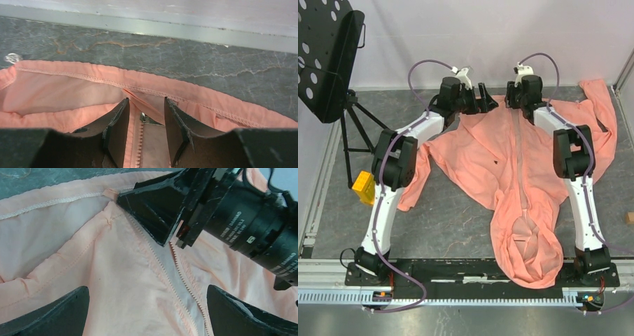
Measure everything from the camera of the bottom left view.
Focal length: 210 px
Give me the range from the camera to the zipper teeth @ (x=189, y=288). 29.7 centimetres.
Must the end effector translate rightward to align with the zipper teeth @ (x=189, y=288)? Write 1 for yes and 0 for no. 1
